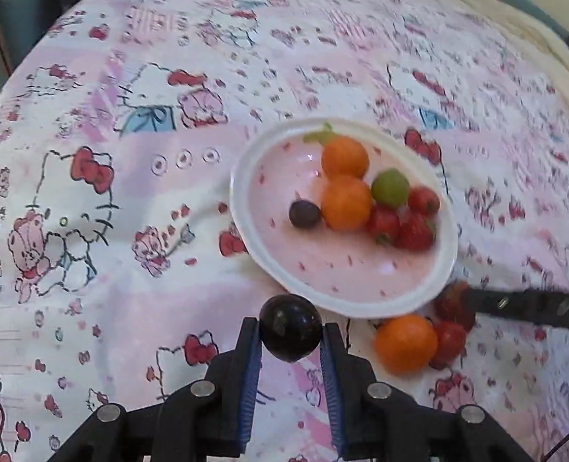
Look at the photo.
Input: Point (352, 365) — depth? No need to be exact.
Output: around 9 cm
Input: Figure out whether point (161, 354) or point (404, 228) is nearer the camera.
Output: point (161, 354)
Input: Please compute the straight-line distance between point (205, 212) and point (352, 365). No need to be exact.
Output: around 18 cm
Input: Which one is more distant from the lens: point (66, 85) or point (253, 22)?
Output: point (253, 22)
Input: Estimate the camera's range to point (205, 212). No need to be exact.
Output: around 24 cm
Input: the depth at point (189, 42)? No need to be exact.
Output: around 34 cm
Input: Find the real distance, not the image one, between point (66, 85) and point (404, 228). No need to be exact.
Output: around 37 cm
